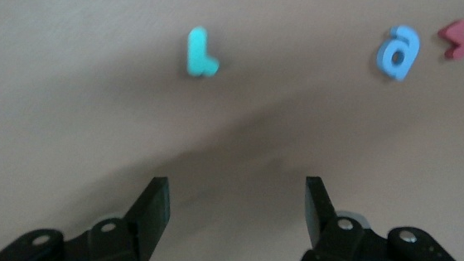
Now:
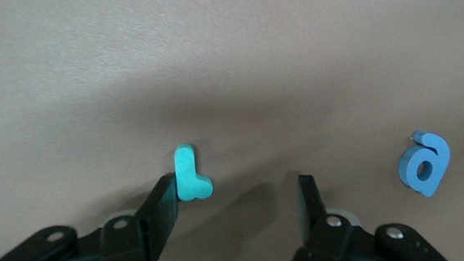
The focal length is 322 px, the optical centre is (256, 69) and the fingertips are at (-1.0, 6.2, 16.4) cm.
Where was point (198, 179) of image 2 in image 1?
[207, 57]
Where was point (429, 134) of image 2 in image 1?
[402, 27]
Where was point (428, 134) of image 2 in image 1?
[402, 28]
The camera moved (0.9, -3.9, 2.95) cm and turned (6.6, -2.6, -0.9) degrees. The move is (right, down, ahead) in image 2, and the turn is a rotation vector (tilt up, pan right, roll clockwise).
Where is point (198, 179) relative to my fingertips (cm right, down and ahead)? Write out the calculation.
Match in image 1: (207, 57)
Lens distortion: small
Corrected for the turn = (207, 57) rotated by (-6.6, 2.6, 0.9) degrees = (222, 93)
Shift in y = 93 - 179 = -86 px
Pixels from centre = 93 - 69 = 24 px
Depth = (focal length * move down - pixels from centre * move ahead) / shift = (322 * (-3.9) - 24 * 2.95) / (-86) = (-1255.8 - 70.8) / (-86) = -1326.6 / (-86) = 15.4 cm
Right of the camera = (x - centre x) * depth / focal length = (198 - 256) * 15.4 / 322 = -2.8 cm
Down from the camera = (y - centre y) * depth / focal length = (179 - 69) * 15.4 / 322 = 5.3 cm
Offset = (right, down, depth) - fingertips = (-2.8, 5.3, 15.4) - (-1.0, 6.2, 16.4) = (-1.8, -0.9, -1.0) cm
Is that point where the fingertips would close? yes
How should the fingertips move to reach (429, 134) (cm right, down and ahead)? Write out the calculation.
Match in image 1: (402, 27)
Lens distortion: small
Corrected for the turn = (402, 27) rotated by (-6.6, 2.6, 0.9) degrees = (419, 66)
Shift in y = 66 - 134 = -68 px
Pixels from centre = 66 - 69 = -3 px
Depth = (focal length * move down - pixels from centre * move ahead) / shift = (322 * (-3.9) - (-3) * 2.95) / (-68) = (-1255.8 - (-8.85)) / (-68) = -1246.95 / (-68) = 18.3 cm
Right of the camera = (x - centre x) * depth / focal length = (429 - 256) * 18.3 / 322 = 9.8 cm
Down from the camera = (y - centre y) * depth / focal length = (134 - 69) * 18.3 / 322 = 3.7 cm
Offset = (right, down, depth) - fingertips = (9.8, 3.7, 18.3) - (-1.0, 6.2, 16.4) = (10.8, -2.5, 1.9) cm
Is that point where the fingertips would close? no
